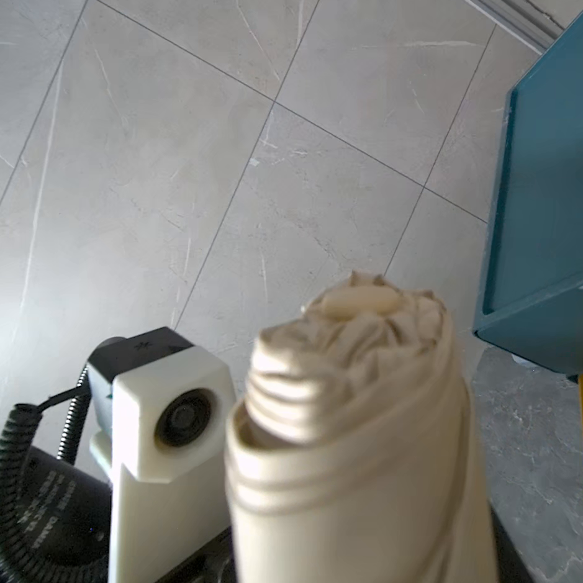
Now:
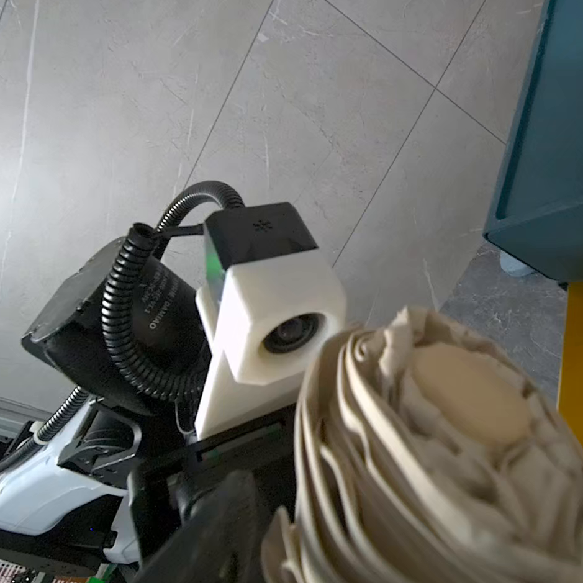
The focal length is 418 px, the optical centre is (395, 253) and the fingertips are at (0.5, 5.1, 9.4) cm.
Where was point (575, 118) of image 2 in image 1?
[549, 202]
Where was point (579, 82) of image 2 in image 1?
[550, 167]
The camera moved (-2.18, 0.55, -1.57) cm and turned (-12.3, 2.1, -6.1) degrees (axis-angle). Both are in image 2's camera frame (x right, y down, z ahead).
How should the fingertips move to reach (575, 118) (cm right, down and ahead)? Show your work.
Match in image 1: (549, 202)
Lens distortion: small
Corrected for the turn = (549, 202) rotated by (12.3, -2.1, 6.1) degrees = (548, 125)
Shift in x = 548 - 575 = -27 px
Pixels from centre = 548 - 395 = 153 px
Depth = (focal length · move right - pixels from centre · move ahead) / shift = (418 · (-2.18) - 153 · (-1.57)) / (-27) = (-911.24 - (-240.21)) / (-27) = -671.03 / (-27) = 24.9 cm
Right of the camera ≈ 10.8 cm
Down from the camera ≈ -7.5 cm
From the fingertips = (right, down, depth) - fingertips = (10.8, -7.5, 24.9) - (0.5, 5.1, 9.4) = (10.3, -12.6, 15.5) cm
Would the fingertips close on that exact spot? no
